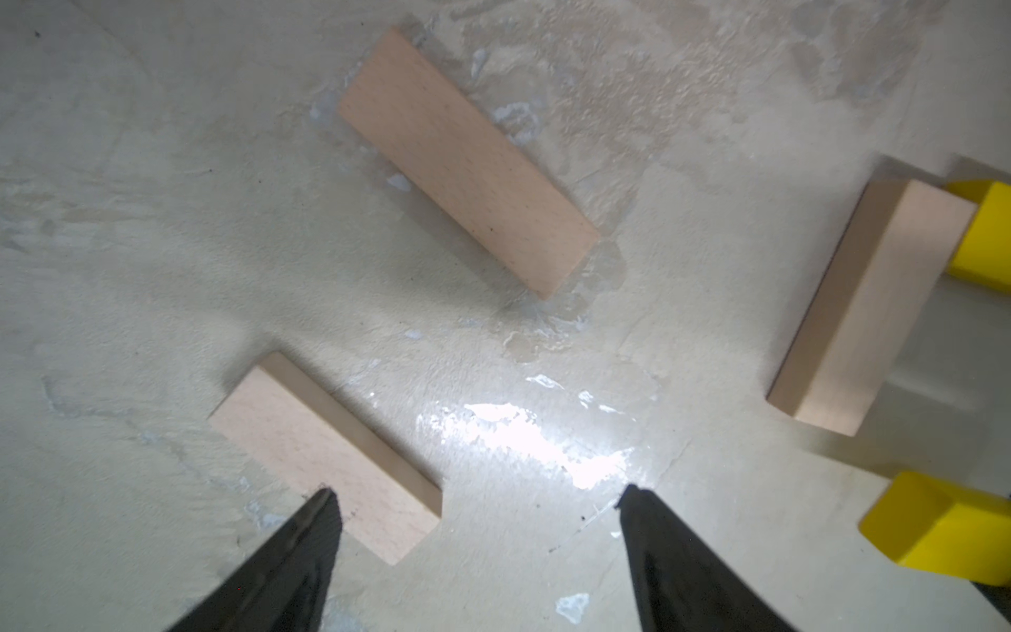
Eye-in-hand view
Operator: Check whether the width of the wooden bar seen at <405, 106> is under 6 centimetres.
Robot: yes
